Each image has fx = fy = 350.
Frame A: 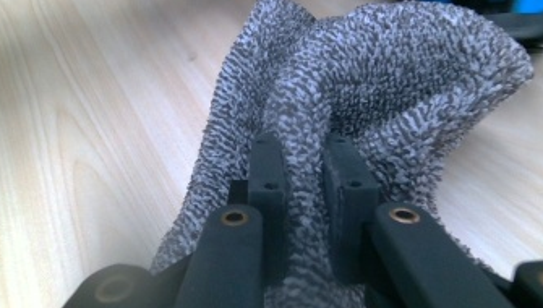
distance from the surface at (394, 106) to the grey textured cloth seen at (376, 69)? 0.4 inches
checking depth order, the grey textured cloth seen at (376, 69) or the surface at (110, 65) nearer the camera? the grey textured cloth seen at (376, 69)
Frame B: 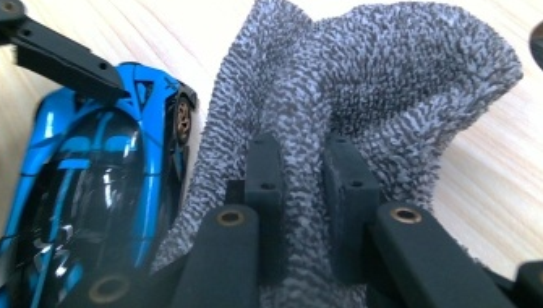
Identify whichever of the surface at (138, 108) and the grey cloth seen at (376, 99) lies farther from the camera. the surface at (138, 108)
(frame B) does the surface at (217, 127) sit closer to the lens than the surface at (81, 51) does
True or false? true
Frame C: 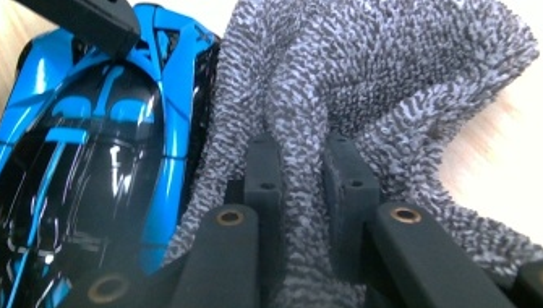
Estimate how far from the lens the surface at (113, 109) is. 4.2 inches
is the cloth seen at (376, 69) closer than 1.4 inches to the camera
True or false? false
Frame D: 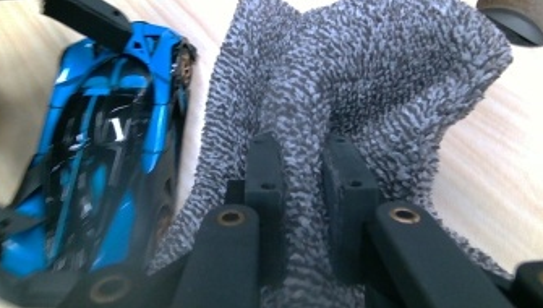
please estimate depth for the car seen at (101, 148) 5.9 inches
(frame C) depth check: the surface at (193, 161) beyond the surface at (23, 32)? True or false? false
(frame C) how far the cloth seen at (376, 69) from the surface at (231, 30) 1.6 inches
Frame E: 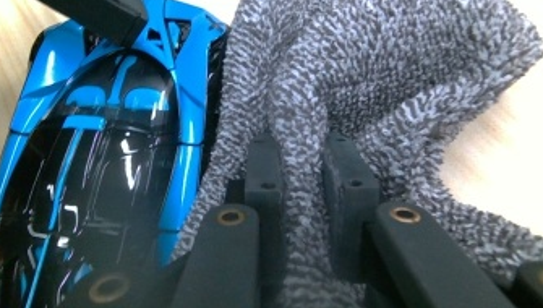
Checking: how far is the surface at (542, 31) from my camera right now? 5.3 inches
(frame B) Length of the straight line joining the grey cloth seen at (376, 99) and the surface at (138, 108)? 4.3 inches
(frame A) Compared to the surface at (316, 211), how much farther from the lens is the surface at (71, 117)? 4.5 inches
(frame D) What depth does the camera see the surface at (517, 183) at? 6.6 inches
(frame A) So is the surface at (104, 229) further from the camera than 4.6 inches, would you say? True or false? true
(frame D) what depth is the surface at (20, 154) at 7.4 inches
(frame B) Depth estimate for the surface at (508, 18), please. 7.2 inches
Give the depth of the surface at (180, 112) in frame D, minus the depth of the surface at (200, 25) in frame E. 2.5 inches
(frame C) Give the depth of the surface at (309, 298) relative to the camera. 2.8 inches
